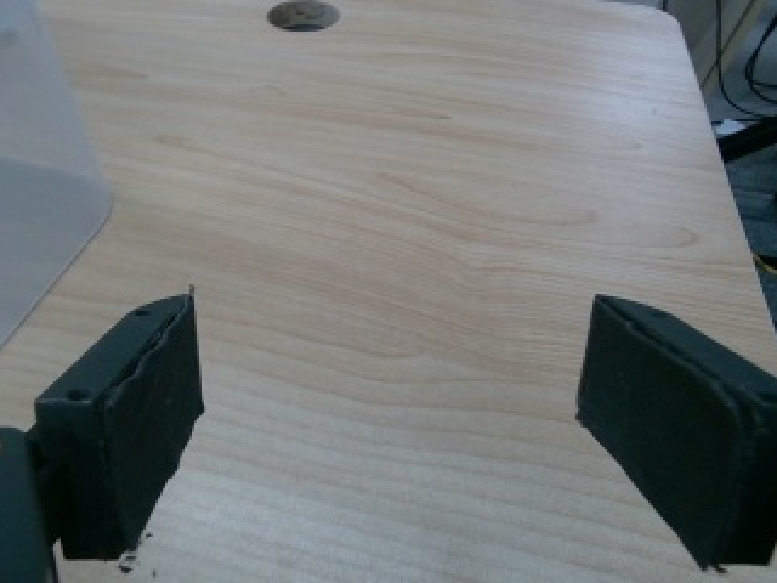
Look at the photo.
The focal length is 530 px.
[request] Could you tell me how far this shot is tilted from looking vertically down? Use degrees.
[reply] 40
